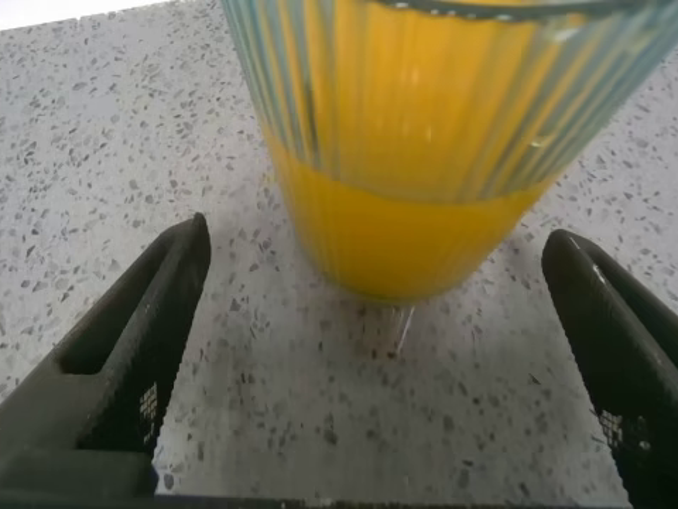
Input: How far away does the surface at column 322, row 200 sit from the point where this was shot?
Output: 9.8 cm
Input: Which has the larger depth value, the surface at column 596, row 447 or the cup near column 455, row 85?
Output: the surface at column 596, row 447
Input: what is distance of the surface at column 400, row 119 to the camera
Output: 6.7 cm
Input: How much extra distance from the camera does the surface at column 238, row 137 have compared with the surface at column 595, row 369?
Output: 7.7 cm
